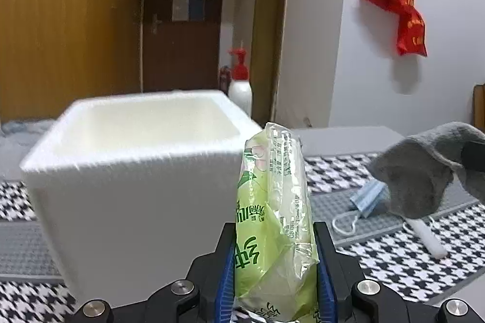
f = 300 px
[INFO] grip width for the green tissue pack (mm): 28
[INFO] farther one between the sock and the green tissue pack: sock
[INFO] sensor-to-white foam box distance (mm): 169
